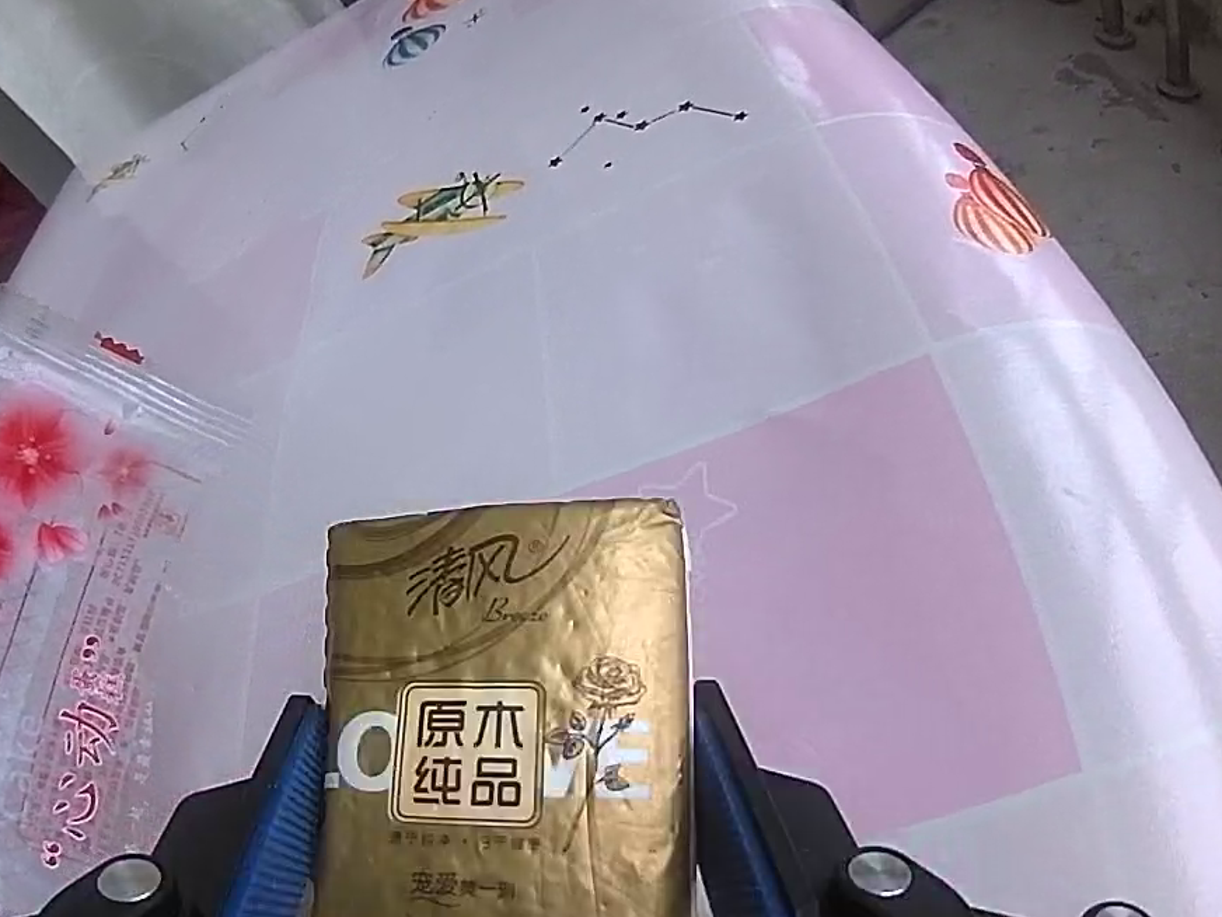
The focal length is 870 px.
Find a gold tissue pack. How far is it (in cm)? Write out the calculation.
Pixel: (507, 770)
Edges: (330, 753), (688, 771)
Span in pixels = √((688 - 330)² + (771 - 753)²) = 358 px
Actual span ≈ 4.5 cm
Distance from the camera = focal length · actual span / span in pixels = 870 · 4.5 / 358 = 10.9 cm
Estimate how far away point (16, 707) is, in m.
0.160
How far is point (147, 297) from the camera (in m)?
0.425
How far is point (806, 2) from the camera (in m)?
0.292
